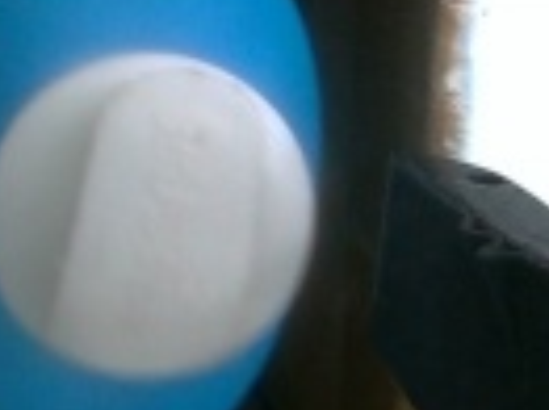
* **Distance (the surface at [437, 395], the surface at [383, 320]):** 1cm.
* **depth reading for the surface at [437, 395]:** 9cm.
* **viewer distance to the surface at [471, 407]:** 9cm.
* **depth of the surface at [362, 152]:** 13cm.
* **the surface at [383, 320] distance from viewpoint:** 10cm.
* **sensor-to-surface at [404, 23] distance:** 13cm.
